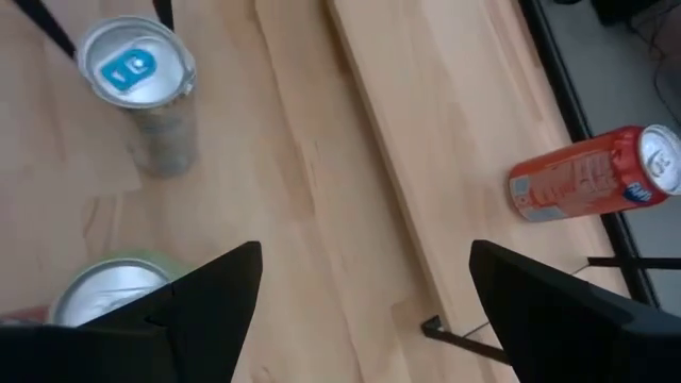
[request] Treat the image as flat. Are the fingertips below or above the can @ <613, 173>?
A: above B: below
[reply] B
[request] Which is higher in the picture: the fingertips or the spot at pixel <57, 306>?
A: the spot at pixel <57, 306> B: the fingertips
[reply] B
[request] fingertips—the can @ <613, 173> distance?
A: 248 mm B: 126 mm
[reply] A
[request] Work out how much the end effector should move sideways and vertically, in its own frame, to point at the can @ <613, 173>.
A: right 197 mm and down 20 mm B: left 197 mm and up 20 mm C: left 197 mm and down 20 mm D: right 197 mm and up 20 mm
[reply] A
